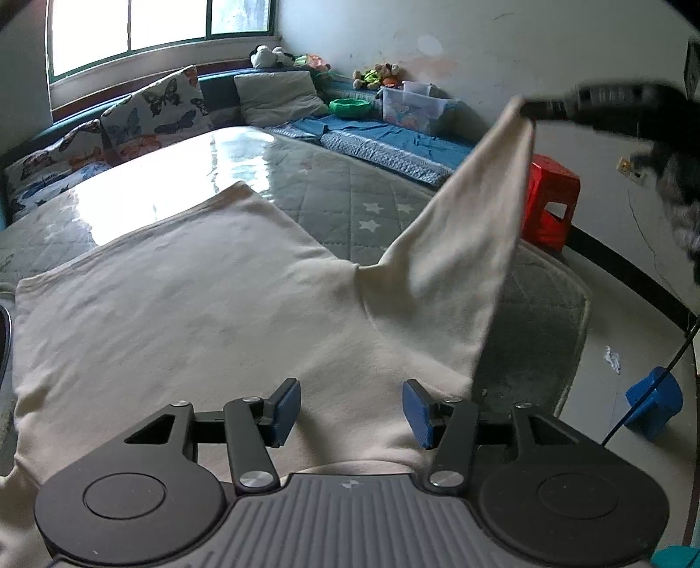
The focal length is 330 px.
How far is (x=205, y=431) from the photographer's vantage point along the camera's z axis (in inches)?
3.26

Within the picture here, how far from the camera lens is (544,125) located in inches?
53.21

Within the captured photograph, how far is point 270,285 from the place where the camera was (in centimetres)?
22.7

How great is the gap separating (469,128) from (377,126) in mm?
568

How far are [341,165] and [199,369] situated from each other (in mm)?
349

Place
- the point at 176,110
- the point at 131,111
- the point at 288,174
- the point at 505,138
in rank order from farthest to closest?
the point at 176,110 → the point at 131,111 → the point at 288,174 → the point at 505,138

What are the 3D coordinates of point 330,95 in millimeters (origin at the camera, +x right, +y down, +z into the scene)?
(-167, -1523, 1962)

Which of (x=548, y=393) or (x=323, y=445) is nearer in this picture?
(x=323, y=445)

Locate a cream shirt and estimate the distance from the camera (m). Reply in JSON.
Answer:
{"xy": [184, 306], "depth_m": 0.204}

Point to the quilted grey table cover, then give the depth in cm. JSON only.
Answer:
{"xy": [350, 197], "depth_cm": 35.0}

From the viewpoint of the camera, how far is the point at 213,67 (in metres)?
1.686

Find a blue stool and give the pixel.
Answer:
(654,404)

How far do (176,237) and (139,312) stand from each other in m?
0.095

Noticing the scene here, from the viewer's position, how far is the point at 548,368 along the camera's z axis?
198 millimetres

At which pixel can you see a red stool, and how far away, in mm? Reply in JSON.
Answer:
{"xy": [551, 197], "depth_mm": 1143}

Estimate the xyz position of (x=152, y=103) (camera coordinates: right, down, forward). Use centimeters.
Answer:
(-106.1, -107.5, 120.0)

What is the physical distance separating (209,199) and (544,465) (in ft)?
1.148

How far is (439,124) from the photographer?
1603 millimetres

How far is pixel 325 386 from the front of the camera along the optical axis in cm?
17.5

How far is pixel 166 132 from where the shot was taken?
4.347 feet

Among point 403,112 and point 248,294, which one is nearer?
point 248,294
